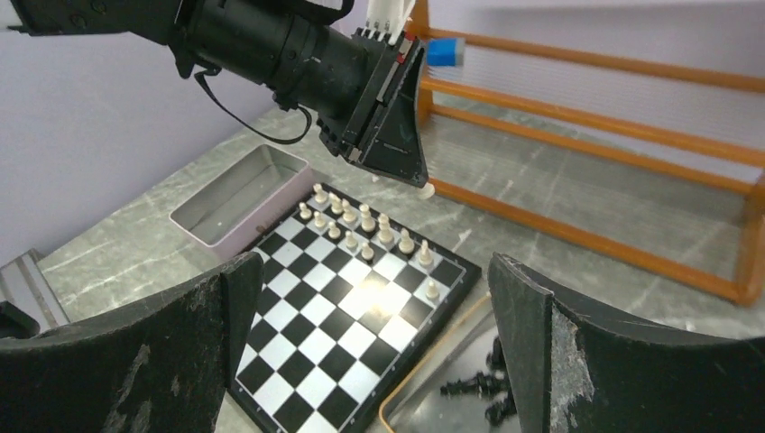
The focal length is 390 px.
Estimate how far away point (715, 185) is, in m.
0.514
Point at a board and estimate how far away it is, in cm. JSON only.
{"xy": [349, 322], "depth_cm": 44.5}
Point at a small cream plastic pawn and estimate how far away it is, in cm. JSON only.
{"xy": [307, 214], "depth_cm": 56.2}
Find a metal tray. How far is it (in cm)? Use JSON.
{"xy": [237, 205], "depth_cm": 62.0}
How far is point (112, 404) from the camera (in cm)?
6.9
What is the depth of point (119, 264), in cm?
57.2
